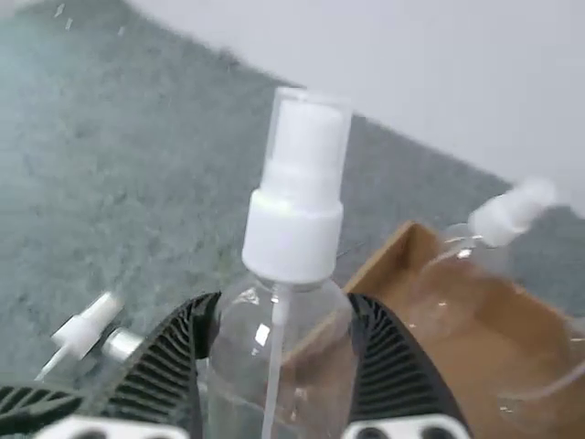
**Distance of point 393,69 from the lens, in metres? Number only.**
0.573

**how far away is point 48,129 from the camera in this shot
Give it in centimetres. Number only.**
50.0

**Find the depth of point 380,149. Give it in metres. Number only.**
0.563

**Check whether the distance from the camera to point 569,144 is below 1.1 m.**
Yep.

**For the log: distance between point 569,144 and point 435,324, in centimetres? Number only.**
30.9

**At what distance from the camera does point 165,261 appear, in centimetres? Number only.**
39.1

